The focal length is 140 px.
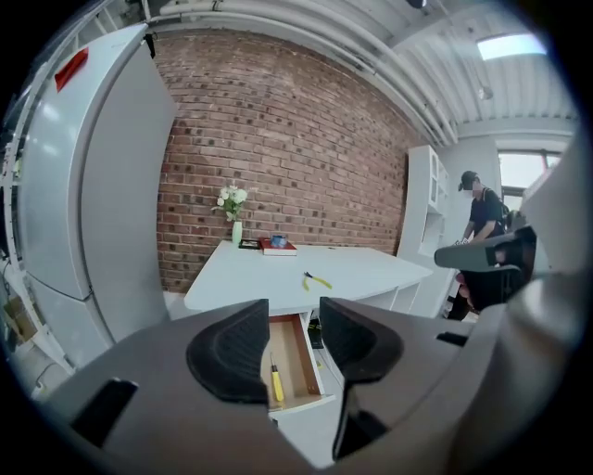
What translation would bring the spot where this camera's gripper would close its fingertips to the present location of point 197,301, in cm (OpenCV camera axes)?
(-21.7, 8.8, 13.8)

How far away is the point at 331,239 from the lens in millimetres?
1070

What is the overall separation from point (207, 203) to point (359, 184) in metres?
1.124

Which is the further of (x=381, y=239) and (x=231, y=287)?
(x=381, y=239)

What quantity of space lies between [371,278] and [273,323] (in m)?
0.426

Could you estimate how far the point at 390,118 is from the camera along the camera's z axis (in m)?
1.104

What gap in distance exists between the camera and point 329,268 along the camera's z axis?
583 mm

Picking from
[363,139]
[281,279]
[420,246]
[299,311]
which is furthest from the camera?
[420,246]

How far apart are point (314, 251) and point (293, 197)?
0.375 m

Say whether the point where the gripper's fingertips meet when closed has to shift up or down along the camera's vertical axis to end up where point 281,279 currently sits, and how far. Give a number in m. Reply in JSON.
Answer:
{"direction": "down", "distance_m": 0.086}

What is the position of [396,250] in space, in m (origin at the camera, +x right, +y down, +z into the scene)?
(1.234, 0.192, 1.496)

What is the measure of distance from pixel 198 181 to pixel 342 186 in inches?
38.17

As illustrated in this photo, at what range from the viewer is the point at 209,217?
72.1cm

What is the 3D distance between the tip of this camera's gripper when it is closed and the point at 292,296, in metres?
0.257

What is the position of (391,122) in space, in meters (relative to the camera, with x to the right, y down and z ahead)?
(1.068, -1.253, 1.119)

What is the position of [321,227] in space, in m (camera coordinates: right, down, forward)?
(0.187, -0.056, 1.012)

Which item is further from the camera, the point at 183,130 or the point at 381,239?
the point at 381,239

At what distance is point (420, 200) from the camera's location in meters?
1.159

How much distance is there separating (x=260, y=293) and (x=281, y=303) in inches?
2.39

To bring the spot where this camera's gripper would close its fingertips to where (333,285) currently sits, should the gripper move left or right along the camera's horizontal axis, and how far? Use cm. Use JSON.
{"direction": "right", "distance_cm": 11.4}

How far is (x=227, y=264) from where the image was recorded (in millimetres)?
460

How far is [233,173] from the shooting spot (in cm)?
72.3

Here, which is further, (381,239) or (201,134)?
(381,239)

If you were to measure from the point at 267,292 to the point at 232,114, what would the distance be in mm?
966

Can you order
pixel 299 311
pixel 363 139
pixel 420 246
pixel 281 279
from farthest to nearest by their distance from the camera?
pixel 420 246 → pixel 363 139 → pixel 281 279 → pixel 299 311

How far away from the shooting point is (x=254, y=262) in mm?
532

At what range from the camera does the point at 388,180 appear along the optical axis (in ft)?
3.994
